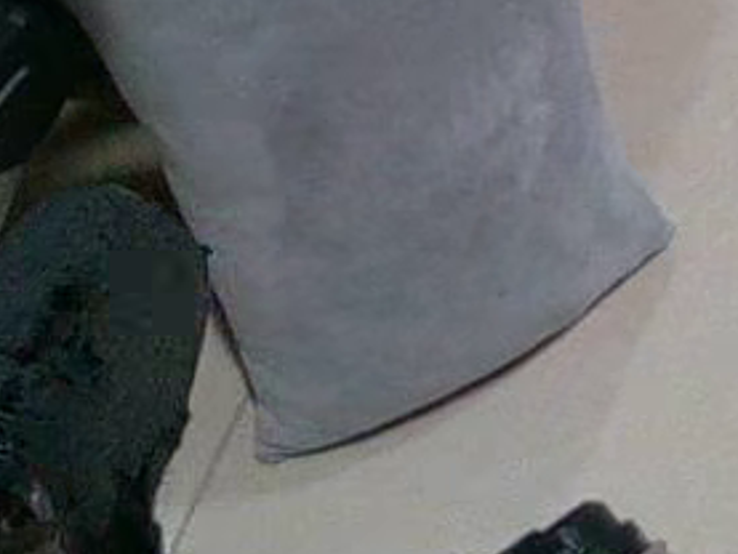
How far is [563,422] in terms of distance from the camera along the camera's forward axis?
0.630 m

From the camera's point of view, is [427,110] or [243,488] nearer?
[427,110]

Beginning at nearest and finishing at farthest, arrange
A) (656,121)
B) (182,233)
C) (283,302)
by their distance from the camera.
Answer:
(182,233)
(283,302)
(656,121)

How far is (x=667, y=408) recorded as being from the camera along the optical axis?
0.630m

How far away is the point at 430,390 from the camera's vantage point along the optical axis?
623 mm

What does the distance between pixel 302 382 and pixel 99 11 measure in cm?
23.5

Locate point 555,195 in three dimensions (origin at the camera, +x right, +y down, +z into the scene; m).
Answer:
(0.100, -0.043, 0.577)

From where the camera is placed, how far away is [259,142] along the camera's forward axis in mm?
484

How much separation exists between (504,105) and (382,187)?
0.072 m

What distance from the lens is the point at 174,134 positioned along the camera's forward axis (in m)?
0.488

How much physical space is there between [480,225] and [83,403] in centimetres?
47.5

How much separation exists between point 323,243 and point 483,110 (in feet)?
0.333

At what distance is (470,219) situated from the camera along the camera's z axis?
540 millimetres

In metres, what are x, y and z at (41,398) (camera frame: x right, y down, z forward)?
(-0.021, 0.008, 0.074)

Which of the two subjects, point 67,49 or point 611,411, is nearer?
point 67,49

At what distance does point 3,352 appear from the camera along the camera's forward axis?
7.3 cm

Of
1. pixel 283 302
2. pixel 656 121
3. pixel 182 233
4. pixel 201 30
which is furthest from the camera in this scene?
pixel 656 121

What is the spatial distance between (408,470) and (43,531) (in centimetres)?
56.2

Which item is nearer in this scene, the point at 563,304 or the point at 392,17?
the point at 392,17

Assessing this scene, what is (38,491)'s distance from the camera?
70 millimetres

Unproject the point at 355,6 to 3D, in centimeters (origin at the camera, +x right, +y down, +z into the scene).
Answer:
(-0.6, -11.3, 44.5)

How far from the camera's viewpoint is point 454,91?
495 millimetres

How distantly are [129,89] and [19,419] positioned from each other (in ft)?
1.401
